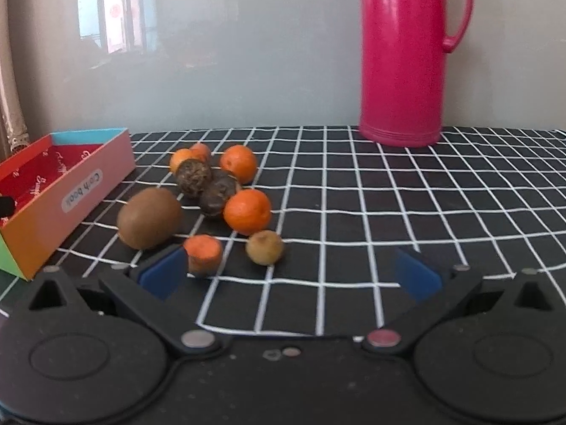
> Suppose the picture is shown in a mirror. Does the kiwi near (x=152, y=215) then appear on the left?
no
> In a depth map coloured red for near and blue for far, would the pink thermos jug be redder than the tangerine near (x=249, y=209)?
no
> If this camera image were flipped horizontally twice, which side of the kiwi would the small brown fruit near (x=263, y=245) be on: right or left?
right
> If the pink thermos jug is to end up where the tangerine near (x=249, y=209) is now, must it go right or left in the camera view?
left
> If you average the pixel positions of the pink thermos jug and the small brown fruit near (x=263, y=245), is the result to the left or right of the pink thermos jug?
left
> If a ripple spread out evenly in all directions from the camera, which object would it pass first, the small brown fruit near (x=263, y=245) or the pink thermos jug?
the small brown fruit
